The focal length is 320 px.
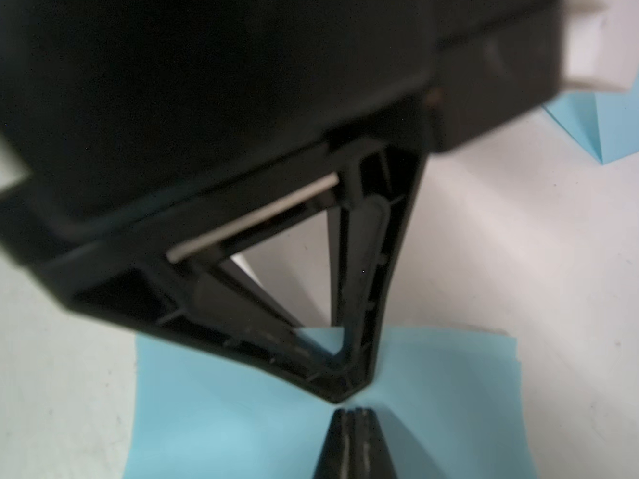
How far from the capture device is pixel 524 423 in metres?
0.103

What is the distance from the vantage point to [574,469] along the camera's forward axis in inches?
3.81

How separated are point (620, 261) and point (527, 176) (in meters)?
0.057

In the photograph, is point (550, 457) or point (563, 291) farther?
point (563, 291)

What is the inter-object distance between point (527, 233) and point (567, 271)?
0.023 meters

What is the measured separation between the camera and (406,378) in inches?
4.26

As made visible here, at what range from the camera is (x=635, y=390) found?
0.362ft

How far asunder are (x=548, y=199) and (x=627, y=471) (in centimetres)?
11.2

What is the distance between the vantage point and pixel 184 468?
95 mm

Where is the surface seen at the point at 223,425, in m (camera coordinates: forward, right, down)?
(0.102, -0.029, 0.053)

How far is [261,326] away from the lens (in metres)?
0.071

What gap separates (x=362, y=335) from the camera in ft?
0.292

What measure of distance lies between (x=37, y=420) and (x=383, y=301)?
0.102 metres

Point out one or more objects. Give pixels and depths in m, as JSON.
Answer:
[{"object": "paper", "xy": [223, 434], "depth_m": 0.100}]

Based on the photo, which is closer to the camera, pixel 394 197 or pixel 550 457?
pixel 394 197

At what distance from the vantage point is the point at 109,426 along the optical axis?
0.098m

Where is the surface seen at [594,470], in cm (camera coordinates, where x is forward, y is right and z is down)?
(9.7, 8.9, 7.0)
